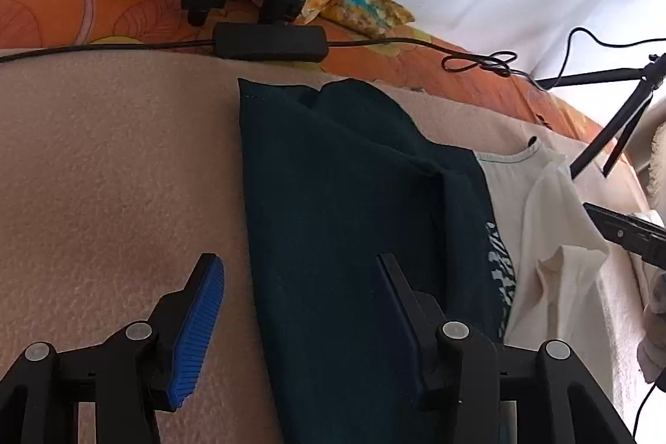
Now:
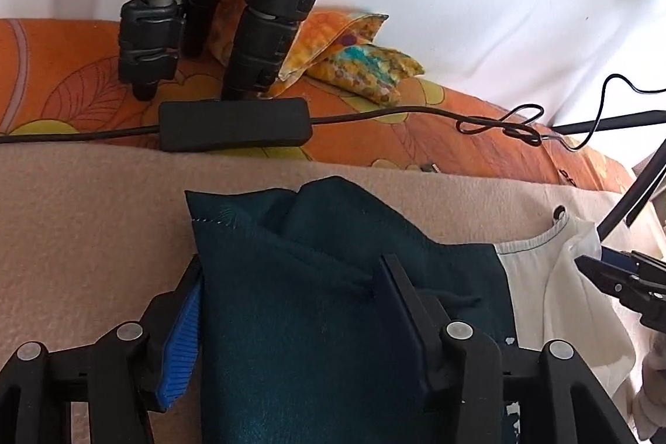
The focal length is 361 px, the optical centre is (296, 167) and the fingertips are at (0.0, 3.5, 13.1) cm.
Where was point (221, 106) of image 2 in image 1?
[261, 27]
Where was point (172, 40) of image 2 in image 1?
out of view
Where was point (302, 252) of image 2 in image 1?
[327, 121]
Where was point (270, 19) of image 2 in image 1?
out of view
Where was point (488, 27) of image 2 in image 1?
out of view
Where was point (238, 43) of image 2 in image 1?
out of view
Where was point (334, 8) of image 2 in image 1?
out of view
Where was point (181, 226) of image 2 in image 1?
[233, 106]
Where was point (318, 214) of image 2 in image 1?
[337, 104]
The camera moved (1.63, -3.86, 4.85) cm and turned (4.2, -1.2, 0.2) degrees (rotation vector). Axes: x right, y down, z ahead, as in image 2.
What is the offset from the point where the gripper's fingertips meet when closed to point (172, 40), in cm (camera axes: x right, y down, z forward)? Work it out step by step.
Same point in image 1: out of view, so can't triangulate
Depth by eye ≈ 13.5 cm
Right of the camera ≈ -5.1 cm
Down from the camera ≈ -5.2 cm
Offset = (right, down, depth) - fingertips = (-5.1, -5.2, 13.5) - (0.0, 3.5, 13.1) = (-5.1, -8.7, 0.4) cm
Between the fingers? no
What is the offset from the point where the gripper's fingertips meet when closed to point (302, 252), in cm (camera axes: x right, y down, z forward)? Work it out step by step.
Same point in image 1: (327, 121)
Lens distortion: small
Without the rotation = (327, 121) rotated by (-4.2, 1.2, -0.2) degrees = (334, 148)
Disparity in y = 148 - 252 = -104 px
Pixels from centre = 148 - 167 = -19 px
Depth = (focal length × move down - pixels from centre × move ahead) / disparity = (361 × (-3.86) - (-19) × 4.85) / (-104) = (-1393.46 - (-92.15)) / (-104) = -1301.31 / (-104) = 12.5 cm
Right of the camera = (x - centre x) × depth / focal length = (302 - 296) × 12.5 / 361 = 0.2 cm
Down from the camera = (y - centre y) × depth / focal length = (252 - 167) × 12.5 / 361 = 2.9 cm
Offset = (right, down, depth) - fingertips = (0.2, 2.9, 12.5) - (0.0, 3.5, 13.1) = (0.2, -0.6, -0.6) cm
Between the fingers? yes
